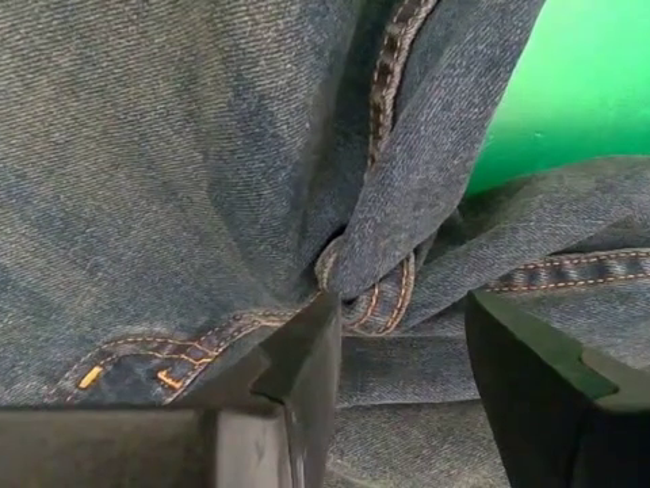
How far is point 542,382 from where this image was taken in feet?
0.220

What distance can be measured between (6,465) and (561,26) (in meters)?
0.192

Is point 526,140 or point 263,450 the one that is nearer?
point 263,450

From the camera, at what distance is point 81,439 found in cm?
3.6

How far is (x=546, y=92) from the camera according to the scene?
0.538ft

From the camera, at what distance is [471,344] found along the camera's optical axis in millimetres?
97

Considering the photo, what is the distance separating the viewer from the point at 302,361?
0.071 meters

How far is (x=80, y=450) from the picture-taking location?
3.7 cm

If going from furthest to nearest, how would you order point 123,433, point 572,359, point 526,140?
point 526,140
point 572,359
point 123,433

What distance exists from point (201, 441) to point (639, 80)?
20.6cm

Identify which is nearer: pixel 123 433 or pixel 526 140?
pixel 123 433

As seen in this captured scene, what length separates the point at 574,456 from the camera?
0.194 ft

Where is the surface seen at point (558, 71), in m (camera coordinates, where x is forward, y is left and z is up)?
(0.162, -0.090, 0.066)

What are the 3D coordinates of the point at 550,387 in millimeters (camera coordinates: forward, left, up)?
(65, -35, -22)

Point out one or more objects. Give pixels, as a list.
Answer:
- crotch (377, 293)

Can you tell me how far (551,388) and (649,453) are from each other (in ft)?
0.063

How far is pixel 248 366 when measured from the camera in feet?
0.227
